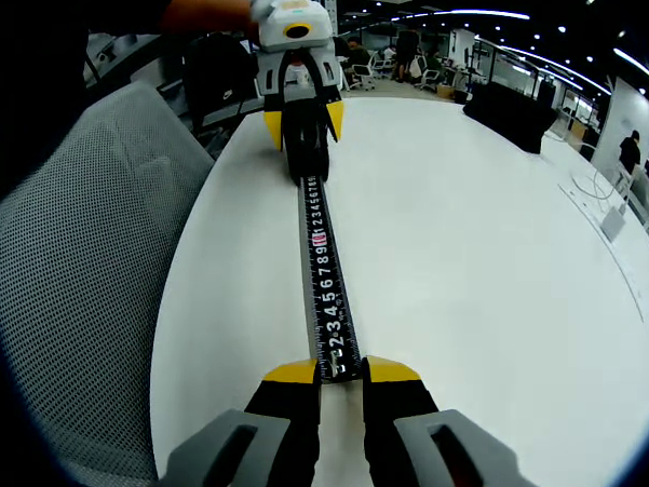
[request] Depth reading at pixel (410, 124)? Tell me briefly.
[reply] I'd say 37.0 cm.
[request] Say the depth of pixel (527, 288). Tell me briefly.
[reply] Roughly 13.6 cm.
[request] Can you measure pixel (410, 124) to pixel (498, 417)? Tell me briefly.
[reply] Straight line: 44.6 cm.
